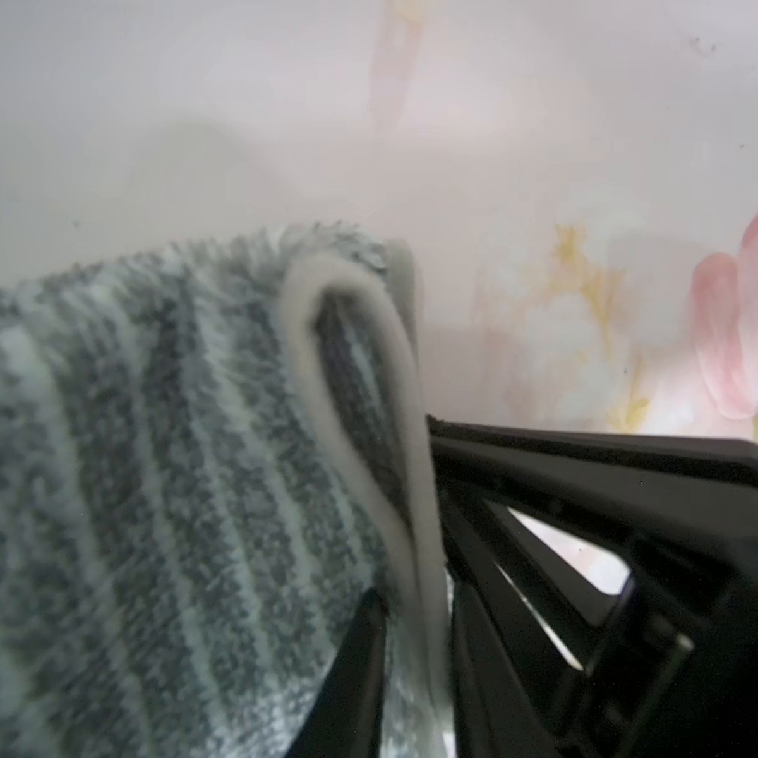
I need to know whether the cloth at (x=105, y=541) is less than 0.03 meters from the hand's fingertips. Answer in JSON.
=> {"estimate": false}
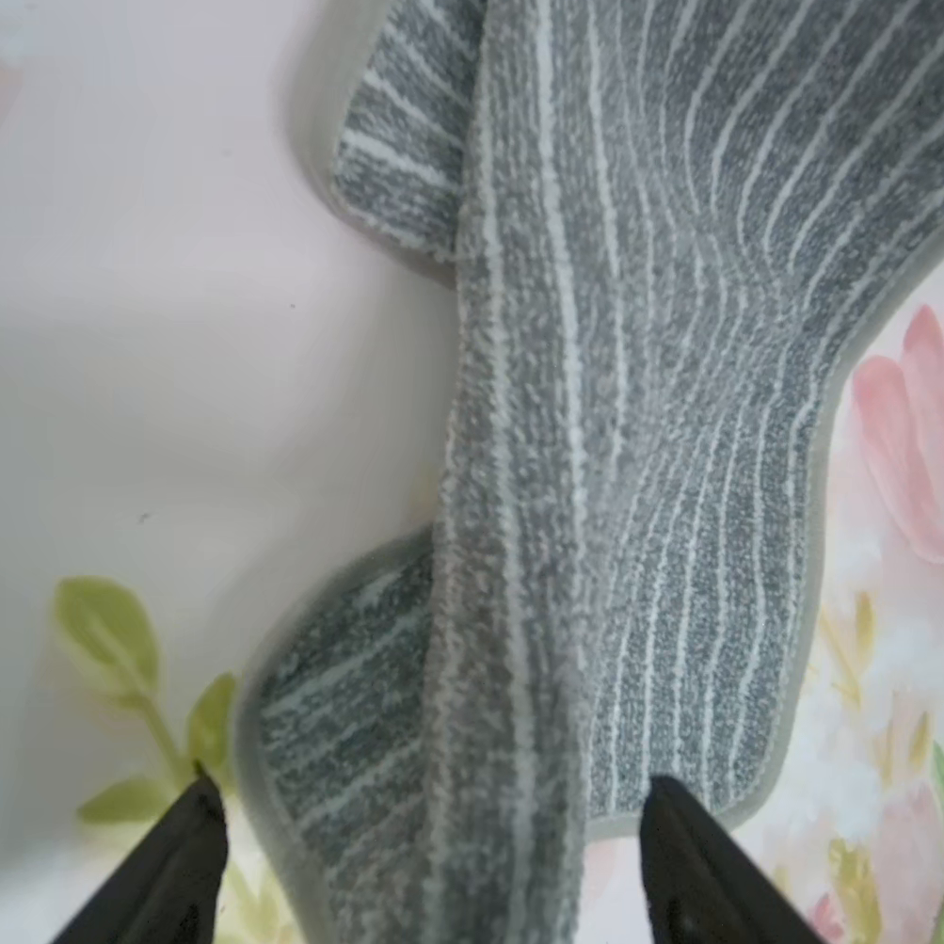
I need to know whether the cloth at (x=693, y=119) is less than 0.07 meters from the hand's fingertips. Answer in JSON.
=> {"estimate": false}
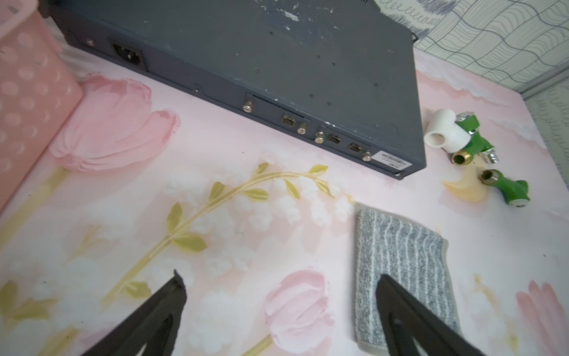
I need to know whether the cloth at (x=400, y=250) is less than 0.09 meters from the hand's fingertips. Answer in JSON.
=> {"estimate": false}
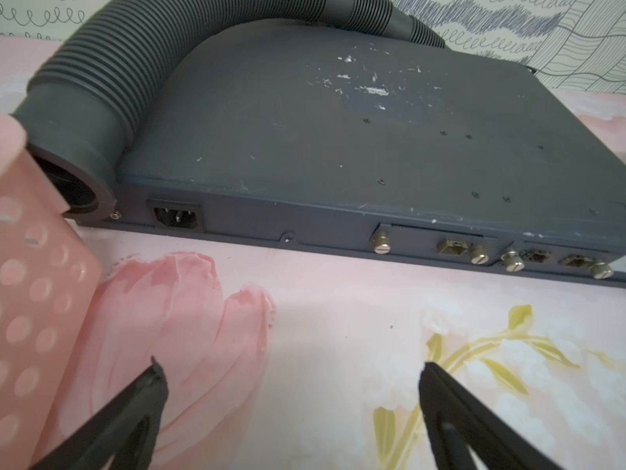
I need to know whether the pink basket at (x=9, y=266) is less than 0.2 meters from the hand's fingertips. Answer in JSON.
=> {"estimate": true}
